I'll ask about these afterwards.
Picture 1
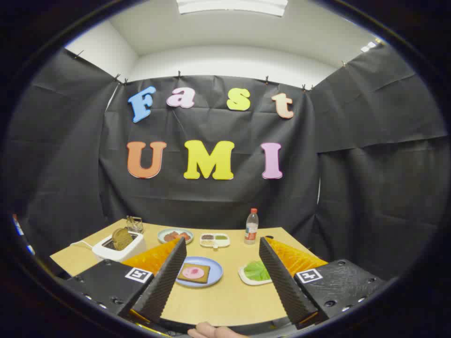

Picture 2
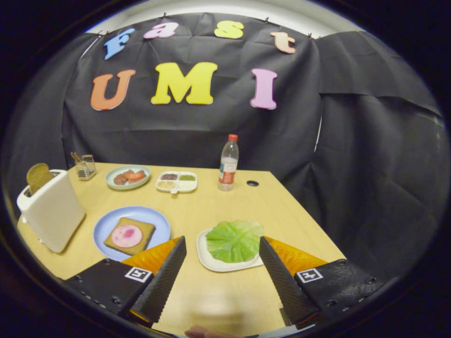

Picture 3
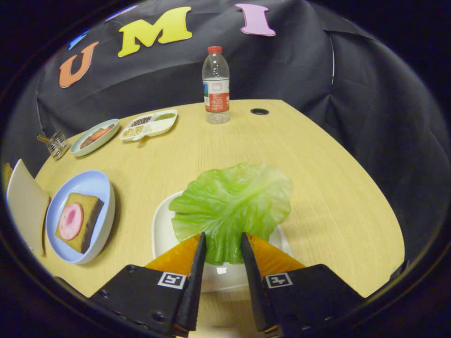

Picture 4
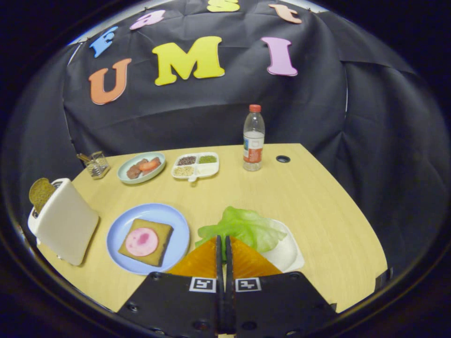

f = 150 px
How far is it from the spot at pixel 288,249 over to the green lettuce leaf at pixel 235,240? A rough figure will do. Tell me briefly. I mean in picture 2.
Around 0.24 m, point to point.
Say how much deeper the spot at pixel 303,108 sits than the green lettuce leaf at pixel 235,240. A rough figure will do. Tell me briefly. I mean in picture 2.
Depth difference is 0.49 m.
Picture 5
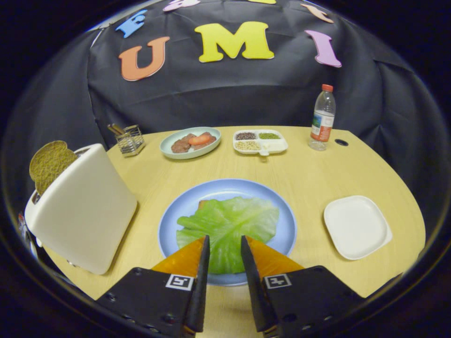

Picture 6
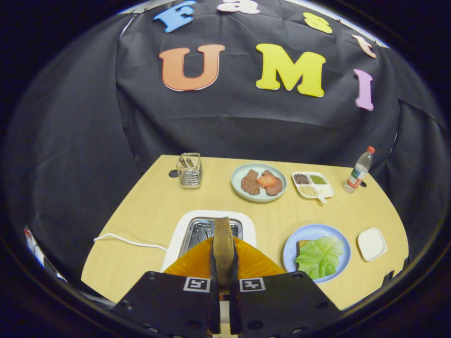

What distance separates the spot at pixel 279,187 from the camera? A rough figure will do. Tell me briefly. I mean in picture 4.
Roughly 0.42 m.
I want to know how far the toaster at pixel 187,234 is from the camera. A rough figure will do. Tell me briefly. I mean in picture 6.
0.20 m or so.
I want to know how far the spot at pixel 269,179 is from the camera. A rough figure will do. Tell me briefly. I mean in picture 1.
About 1.10 m from the camera.
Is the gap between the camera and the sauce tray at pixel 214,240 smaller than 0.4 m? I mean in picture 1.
nope
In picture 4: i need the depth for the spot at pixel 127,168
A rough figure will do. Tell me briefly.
That's 0.54 m.
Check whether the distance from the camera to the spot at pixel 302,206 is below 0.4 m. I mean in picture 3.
yep
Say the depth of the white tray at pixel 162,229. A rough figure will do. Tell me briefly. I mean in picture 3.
Looks like 0.16 m.
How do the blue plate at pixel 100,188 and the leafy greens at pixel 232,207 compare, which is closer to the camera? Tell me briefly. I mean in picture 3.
The leafy greens is closer to the camera.
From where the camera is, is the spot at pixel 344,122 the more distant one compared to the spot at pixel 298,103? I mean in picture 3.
nope
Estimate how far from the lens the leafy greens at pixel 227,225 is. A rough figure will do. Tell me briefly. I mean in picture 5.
The leafy greens at pixel 227,225 sits about 0.20 m away.
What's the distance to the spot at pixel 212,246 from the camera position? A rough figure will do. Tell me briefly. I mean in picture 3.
Roughly 0.14 m.
